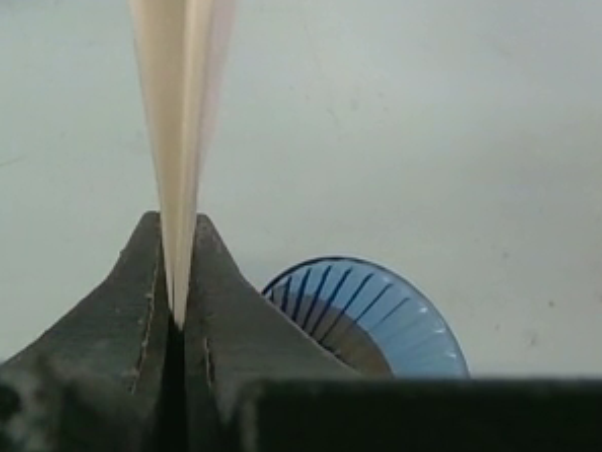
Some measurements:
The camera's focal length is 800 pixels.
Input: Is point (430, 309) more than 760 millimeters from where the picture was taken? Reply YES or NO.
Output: NO
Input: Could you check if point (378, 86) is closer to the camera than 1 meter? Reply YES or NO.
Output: YES
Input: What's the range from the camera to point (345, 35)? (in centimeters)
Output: 64.7 centimeters
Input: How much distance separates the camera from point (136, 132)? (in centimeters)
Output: 53.0 centimeters
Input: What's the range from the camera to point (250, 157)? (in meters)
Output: 0.561 meters
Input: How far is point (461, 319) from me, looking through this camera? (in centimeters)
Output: 58.3 centimeters
